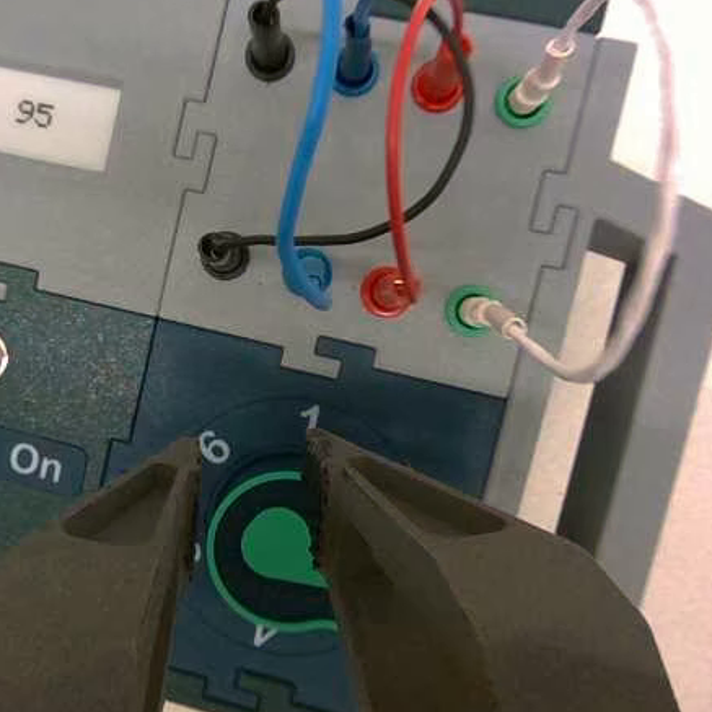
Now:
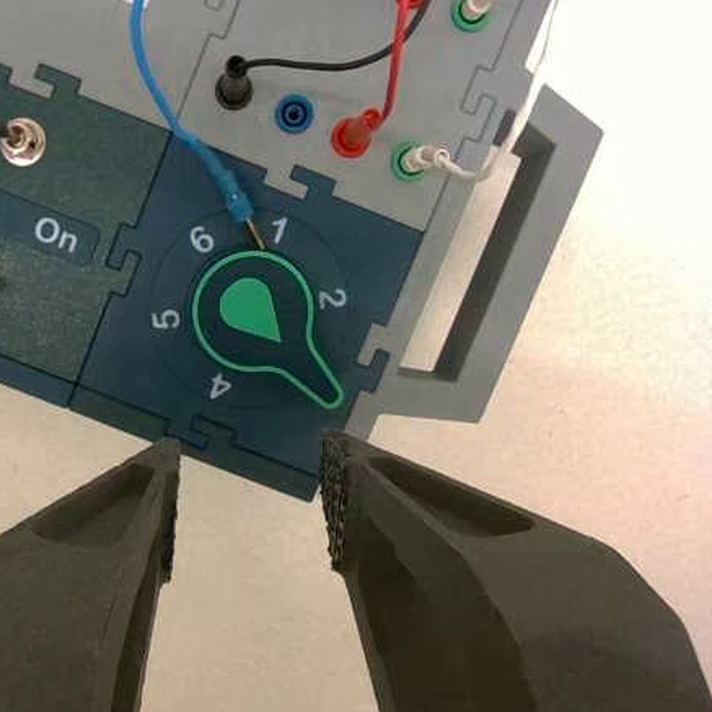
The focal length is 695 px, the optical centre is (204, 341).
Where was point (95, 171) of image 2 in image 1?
[70, 379]
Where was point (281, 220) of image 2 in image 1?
[311, 409]
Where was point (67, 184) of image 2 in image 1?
[40, 400]
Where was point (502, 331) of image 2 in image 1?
[642, 518]
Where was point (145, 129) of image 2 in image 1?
[124, 319]
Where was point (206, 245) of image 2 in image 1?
[219, 453]
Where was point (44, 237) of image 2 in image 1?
[22, 467]
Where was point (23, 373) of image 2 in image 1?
hidden
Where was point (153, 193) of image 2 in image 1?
[145, 396]
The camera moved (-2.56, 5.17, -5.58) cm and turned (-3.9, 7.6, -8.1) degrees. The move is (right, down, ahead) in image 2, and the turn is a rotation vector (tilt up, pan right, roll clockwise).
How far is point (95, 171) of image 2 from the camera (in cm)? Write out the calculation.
Same point in image 1: (70, 379)
Lens distortion: small
With the camera's turn undone = (70, 379) rotated by (3.9, -7.6, 8.1) degrees = (-29, 306)
Disparity in y = 306 - 171 = 135 px
Pixels from centre = 306 - 341 = -35 px
Depth = (focal length * move down - pixels from centre * move ahead) / disparity = (695 * 5.17 - (-35) * (-5.58)) / 135 = (3593.15 - 195.3) / 135 = 3397.85 / 135 = 25.2 cm
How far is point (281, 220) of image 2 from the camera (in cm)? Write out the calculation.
Same point in image 1: (311, 409)
Lens distortion: small
With the camera's turn undone = (311, 409) rotated by (3.9, -7.6, 8.1) degrees = (211, 369)
Disparity in y = 369 - 220 = 149 px
Pixels from centre = 369 - 341 = 28 px
Depth = (focal length * move down - pixels from centre * move ahead) / disparity = (695 * 5.17 - 28 * (-5.58)) / 149 = (3593.15 - (-156.24)) / 149 = 3749.39 / 149 = 25.2 cm
